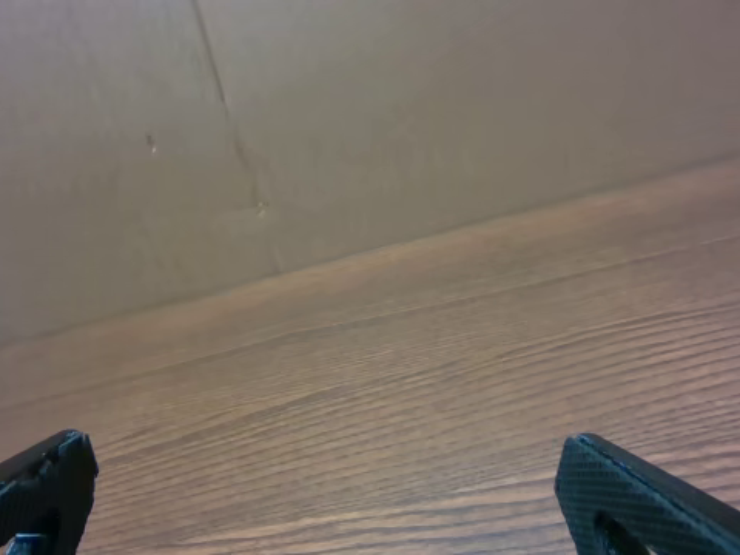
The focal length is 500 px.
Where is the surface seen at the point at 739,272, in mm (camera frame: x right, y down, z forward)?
(295, -4, 426)

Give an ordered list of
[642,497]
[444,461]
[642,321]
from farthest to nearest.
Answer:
1. [642,321]
2. [444,461]
3. [642,497]

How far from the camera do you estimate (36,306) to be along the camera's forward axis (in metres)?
0.643

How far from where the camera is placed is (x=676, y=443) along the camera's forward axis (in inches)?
11.79

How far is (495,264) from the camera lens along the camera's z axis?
53.5 centimetres

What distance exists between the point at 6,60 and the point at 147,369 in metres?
0.379

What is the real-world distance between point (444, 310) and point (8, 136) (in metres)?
0.539

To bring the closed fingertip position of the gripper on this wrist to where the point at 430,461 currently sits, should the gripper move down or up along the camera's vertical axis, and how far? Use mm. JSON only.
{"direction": "down", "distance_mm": 84}

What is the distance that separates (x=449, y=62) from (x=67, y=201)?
1.599ft

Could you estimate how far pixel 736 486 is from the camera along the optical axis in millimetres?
270

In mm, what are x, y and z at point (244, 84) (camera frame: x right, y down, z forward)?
(-143, -219, 554)

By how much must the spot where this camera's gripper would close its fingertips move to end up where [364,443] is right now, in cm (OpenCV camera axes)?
(0.4, 8.2, 25.8)

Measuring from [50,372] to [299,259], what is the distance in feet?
1.079

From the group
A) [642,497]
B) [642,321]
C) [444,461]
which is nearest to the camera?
[642,497]

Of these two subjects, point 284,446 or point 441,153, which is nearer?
point 284,446

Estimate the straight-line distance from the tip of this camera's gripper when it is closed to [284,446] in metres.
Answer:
0.292

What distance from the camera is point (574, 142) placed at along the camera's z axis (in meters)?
0.610

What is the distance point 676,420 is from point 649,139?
41.6 cm

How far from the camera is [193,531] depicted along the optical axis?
1.038 ft

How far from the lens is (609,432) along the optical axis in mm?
316

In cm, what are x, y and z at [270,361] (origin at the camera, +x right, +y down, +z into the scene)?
(-9.5, 8.0, 47.0)

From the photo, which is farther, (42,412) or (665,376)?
(42,412)

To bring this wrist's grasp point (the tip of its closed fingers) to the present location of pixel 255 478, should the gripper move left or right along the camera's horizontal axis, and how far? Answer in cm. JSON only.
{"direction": "left", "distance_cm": 7.2}

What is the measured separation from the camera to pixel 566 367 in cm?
37.5

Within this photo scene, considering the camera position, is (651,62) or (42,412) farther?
(651,62)

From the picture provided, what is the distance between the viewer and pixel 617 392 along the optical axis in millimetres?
343

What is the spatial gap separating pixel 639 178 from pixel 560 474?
623 mm
